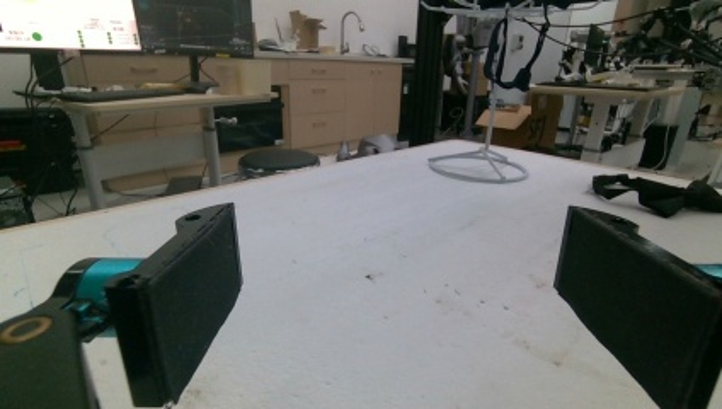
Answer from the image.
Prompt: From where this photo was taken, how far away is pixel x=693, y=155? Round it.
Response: Approximately 330 centimeters

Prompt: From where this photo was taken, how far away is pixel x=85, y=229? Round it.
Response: Approximately 31 centimeters

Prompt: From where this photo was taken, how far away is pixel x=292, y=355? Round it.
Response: Approximately 18 centimeters

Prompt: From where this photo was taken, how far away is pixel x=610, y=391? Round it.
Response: Approximately 17 centimeters

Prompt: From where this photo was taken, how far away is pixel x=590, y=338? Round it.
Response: Approximately 20 centimeters

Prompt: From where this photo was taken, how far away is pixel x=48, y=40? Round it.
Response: Approximately 127 centimeters

